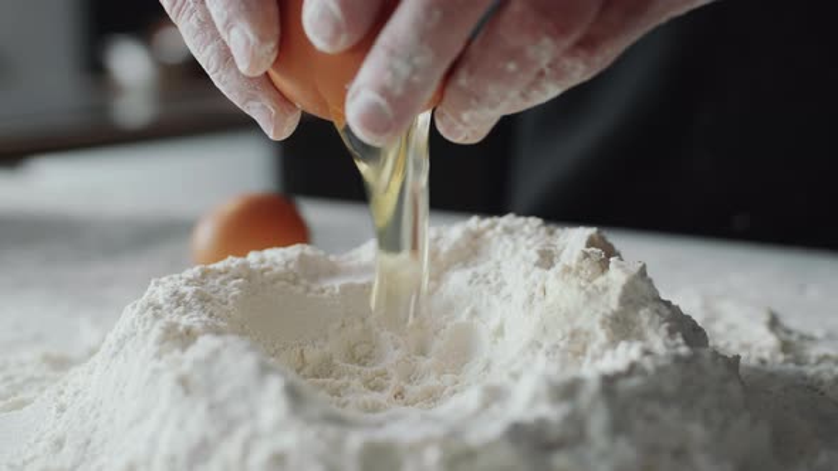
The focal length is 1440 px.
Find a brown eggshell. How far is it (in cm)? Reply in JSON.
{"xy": [247, 227], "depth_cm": 63.0}
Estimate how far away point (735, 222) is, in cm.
73.7
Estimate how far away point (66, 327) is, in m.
0.60
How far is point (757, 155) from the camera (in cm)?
72.2
